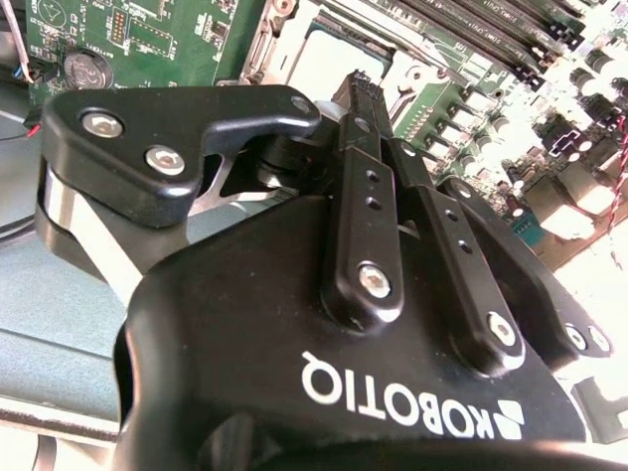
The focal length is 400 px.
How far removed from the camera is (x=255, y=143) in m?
0.103

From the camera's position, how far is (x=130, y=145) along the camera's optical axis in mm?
70

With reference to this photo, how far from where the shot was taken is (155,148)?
0.236 ft

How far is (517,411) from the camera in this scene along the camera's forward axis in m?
0.064

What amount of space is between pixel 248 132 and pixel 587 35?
160 millimetres

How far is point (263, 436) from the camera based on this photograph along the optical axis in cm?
4.6

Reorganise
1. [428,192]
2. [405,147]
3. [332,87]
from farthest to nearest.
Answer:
[332,87] → [405,147] → [428,192]

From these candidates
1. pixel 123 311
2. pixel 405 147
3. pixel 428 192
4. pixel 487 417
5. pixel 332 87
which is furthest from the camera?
pixel 332 87

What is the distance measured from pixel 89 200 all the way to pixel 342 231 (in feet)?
0.150

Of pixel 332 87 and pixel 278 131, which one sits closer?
pixel 278 131

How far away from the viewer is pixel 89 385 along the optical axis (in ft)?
0.470

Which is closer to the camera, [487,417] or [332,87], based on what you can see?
[487,417]

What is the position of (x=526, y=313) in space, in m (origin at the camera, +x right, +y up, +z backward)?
(0.049, -0.018, -0.090)

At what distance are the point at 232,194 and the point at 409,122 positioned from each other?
5.43 inches

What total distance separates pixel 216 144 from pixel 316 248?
35 millimetres

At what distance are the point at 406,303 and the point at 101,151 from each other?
0.194 feet

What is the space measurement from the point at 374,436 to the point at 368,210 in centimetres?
4.3

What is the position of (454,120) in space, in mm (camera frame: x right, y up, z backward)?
(72, 59, -201)

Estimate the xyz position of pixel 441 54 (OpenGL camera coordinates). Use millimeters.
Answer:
(61, 86, -186)

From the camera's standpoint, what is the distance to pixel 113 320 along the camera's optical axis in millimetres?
165

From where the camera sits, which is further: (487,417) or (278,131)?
(278,131)

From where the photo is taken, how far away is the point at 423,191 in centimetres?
9.8

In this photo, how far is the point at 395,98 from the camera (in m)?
0.196
